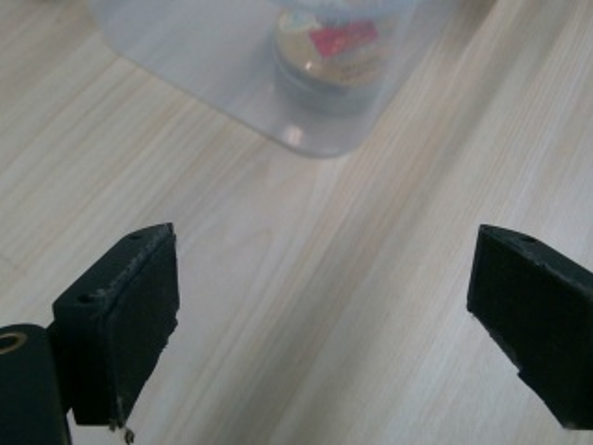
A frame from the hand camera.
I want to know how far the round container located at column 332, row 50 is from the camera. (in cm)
Maybe 20.3 cm.
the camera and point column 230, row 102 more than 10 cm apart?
yes
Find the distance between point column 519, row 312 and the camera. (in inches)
Point column 519, row 312 sits about 3.2 in away.
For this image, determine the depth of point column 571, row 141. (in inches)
8.5 in from the camera.
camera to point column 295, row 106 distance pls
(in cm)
About 21.9 cm.
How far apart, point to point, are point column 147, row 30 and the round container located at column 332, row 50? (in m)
About 0.118 m apart.
